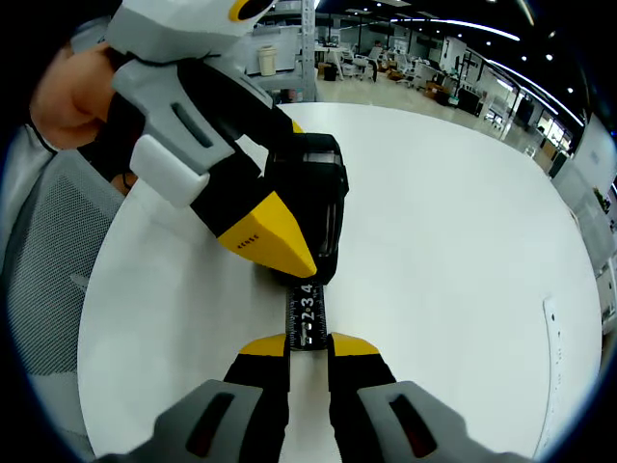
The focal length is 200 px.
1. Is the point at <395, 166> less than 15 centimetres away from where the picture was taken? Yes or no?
no
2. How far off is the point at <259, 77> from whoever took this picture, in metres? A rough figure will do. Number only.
0.68
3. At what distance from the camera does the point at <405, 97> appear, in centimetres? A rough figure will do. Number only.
272
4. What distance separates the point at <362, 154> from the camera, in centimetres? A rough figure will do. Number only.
24
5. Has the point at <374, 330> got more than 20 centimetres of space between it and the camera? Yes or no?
no
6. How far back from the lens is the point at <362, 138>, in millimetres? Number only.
265
